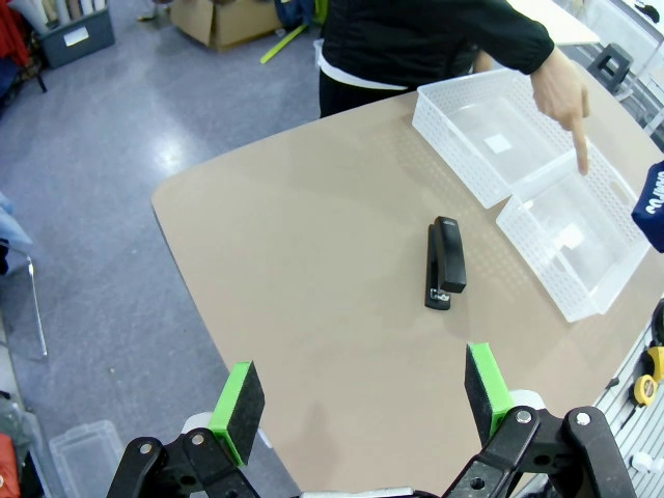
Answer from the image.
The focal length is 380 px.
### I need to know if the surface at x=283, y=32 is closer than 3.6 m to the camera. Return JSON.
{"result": true}

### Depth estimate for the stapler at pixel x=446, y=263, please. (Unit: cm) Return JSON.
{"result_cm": 42.6}

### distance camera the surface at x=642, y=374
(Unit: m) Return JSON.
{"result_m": 0.594}

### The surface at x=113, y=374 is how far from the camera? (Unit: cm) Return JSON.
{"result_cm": 114.7}

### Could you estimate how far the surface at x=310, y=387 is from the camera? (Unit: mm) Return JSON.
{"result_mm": 397}

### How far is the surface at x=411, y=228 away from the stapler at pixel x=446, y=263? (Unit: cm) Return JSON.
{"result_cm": 9.6}

